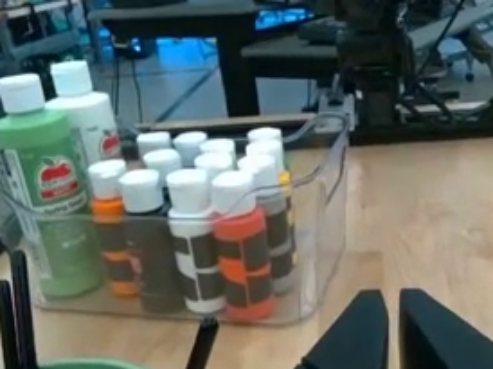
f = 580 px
> Sliding the camera sideways to get the larger white bottle near (78, 101) out of the shot quickest, which way should it move, left or right?
right
> Where should a robot be, right or left of the larger green bottle near (42, 155), to push it away from the side edge of the picture it's nearest?
left
